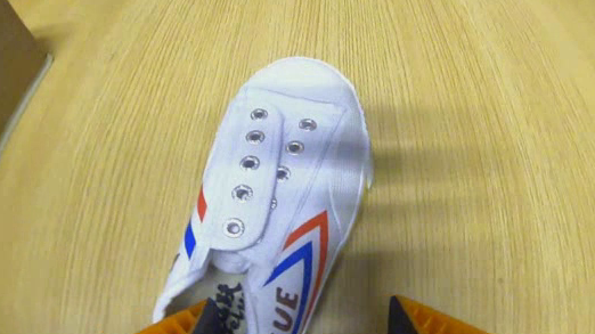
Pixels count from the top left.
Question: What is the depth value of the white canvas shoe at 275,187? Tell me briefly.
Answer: I'd estimate 16.2 cm.

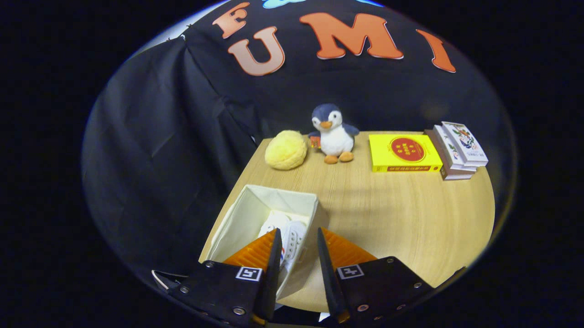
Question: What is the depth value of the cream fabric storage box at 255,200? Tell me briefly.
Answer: I'd estimate 38.3 cm.

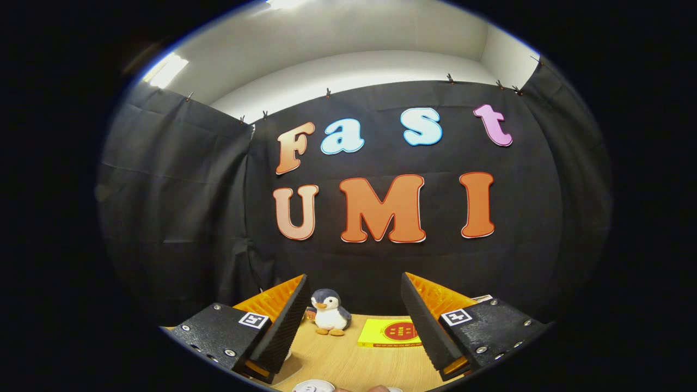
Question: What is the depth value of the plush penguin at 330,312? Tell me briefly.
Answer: I'd estimate 50.1 cm.

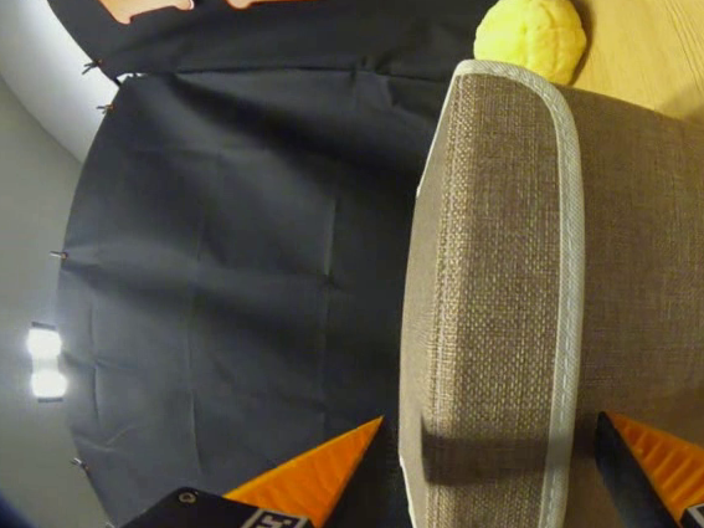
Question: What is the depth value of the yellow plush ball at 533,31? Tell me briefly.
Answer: I'd estimate 33.6 cm.

